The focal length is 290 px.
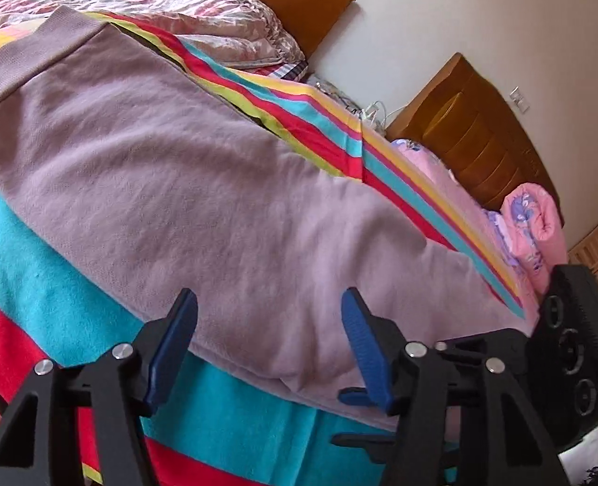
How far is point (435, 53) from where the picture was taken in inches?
48.37

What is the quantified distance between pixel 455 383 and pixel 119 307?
153 millimetres

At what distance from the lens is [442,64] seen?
1.264m

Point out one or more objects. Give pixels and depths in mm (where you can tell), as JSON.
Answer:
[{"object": "pants", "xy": [187, 177], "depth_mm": 179}, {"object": "striped blanket", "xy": [14, 270]}]

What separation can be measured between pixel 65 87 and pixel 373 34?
158.7cm

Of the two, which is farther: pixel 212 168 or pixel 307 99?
pixel 307 99

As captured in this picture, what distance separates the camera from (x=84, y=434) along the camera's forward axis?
9.2 cm

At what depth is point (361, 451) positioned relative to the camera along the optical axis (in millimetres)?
171

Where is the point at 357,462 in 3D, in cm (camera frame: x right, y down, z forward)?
(4.7, 16.1, 16.5)

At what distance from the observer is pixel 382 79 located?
1.403m

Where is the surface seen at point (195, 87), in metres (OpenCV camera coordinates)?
(-0.090, -0.138, 0.219)

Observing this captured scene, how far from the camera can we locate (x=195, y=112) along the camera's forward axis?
20.3cm

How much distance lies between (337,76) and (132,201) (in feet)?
5.247

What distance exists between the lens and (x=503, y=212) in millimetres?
1523

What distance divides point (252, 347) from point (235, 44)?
99.5 centimetres

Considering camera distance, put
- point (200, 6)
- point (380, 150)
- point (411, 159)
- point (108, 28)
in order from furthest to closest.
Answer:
point (411, 159) → point (200, 6) → point (380, 150) → point (108, 28)

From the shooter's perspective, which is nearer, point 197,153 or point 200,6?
point 197,153

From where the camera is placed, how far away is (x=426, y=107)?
4.456 feet
